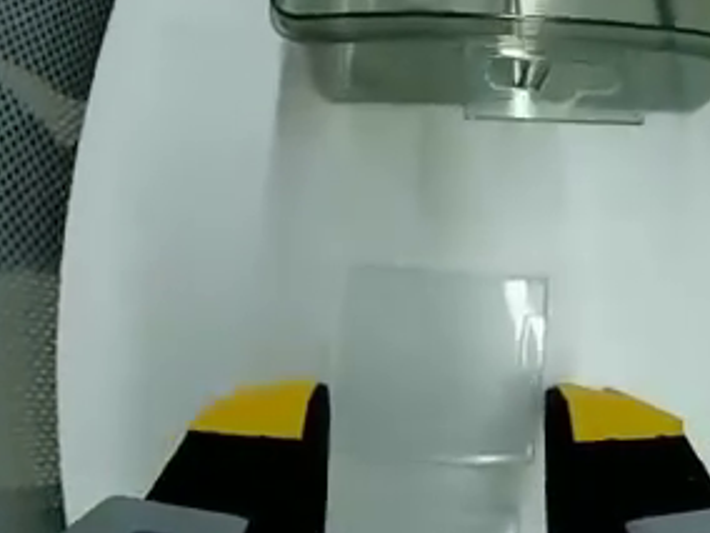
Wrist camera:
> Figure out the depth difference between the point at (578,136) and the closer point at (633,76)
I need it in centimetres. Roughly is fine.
3
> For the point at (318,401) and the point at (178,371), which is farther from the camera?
point at (178,371)
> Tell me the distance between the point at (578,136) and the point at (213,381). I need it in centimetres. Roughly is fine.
12
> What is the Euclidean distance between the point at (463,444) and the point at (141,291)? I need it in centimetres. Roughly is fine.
9
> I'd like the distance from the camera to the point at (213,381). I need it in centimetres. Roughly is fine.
14
